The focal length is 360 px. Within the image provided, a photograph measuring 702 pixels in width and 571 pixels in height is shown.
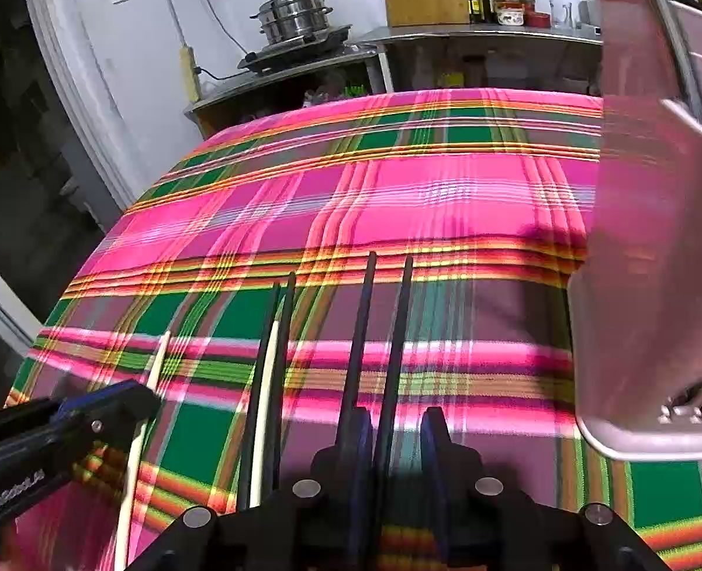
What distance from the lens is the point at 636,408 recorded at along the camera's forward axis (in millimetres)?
80

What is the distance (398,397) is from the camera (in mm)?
135

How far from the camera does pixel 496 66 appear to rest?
1.114 m

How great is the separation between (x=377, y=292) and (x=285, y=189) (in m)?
0.156

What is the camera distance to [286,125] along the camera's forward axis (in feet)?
1.464

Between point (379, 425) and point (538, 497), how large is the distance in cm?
6.5

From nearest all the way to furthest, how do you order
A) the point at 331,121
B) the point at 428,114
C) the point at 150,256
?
the point at 150,256 < the point at 428,114 < the point at 331,121

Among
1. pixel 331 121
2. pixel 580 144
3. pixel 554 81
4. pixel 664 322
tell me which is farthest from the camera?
pixel 554 81

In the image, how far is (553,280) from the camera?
154mm

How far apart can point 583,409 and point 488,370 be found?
41mm

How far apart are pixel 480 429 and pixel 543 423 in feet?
0.079

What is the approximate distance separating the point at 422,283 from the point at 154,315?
7.12 inches

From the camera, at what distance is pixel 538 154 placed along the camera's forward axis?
24.1 cm

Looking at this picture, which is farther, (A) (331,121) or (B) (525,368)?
(A) (331,121)

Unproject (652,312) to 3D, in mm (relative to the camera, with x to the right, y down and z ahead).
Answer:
(73, 4, 65)

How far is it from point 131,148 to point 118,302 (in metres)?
1.067

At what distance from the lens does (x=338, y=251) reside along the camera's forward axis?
209 millimetres

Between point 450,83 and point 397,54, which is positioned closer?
point 397,54

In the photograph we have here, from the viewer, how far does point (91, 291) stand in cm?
28.8

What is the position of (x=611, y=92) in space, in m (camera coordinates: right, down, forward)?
(0.078, -0.065, 0.079)

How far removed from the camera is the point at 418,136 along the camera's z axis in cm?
30.0

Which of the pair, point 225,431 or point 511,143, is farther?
point 511,143

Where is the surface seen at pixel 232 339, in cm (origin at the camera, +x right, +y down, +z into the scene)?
(-6.4, 2.7, 18.5)
